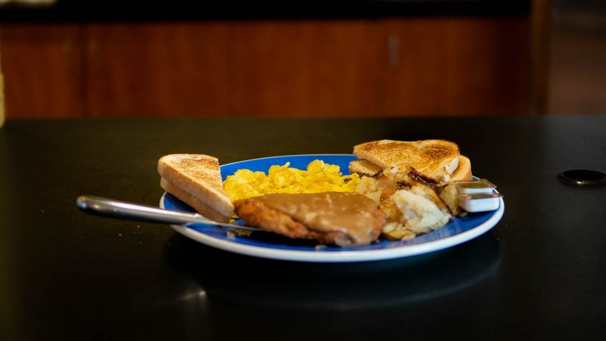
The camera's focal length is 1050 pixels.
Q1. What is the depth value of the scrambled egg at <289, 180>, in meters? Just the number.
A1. 1.010

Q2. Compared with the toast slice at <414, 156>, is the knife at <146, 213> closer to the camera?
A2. Yes.

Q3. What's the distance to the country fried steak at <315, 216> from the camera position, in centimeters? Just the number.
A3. 81.8

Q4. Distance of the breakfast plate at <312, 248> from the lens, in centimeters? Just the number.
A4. 80.7

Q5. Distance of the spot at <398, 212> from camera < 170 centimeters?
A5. Yes.

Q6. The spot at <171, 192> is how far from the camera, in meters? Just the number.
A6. 0.957

